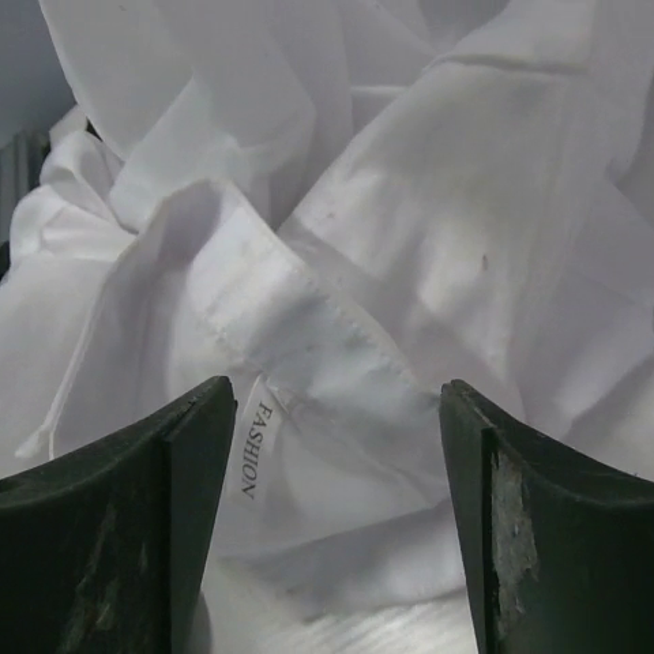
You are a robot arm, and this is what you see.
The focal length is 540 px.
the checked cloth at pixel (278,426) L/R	can't see any checked cloth
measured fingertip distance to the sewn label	4.0 centimeters
